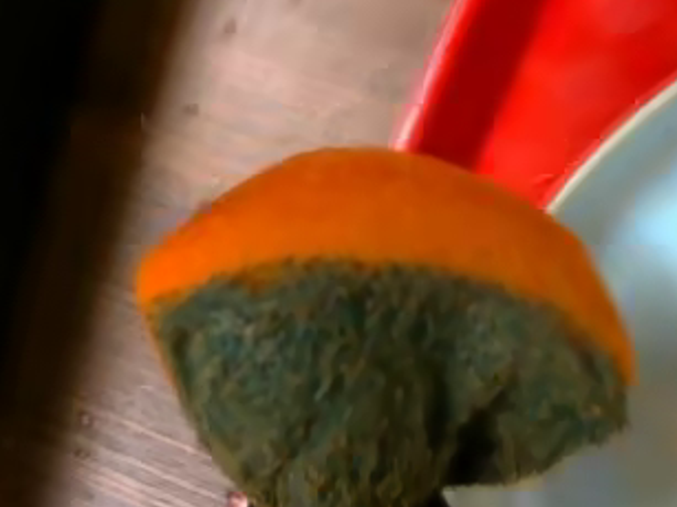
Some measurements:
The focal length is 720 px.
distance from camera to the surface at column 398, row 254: 7.3 cm.
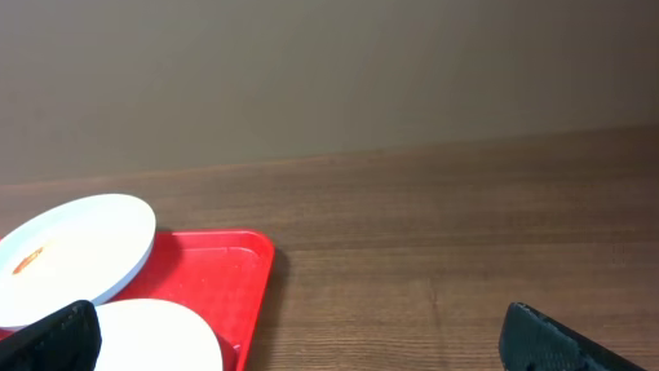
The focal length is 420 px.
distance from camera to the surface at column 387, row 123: 60.1 cm.
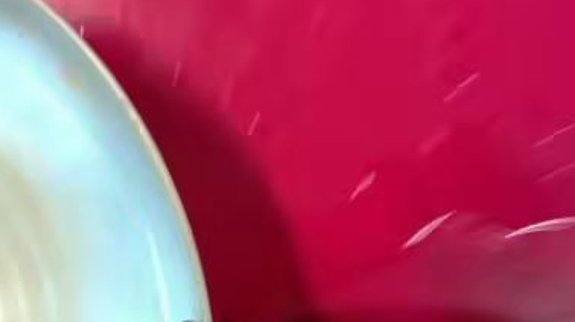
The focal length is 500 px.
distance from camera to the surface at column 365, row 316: 11.8 cm.
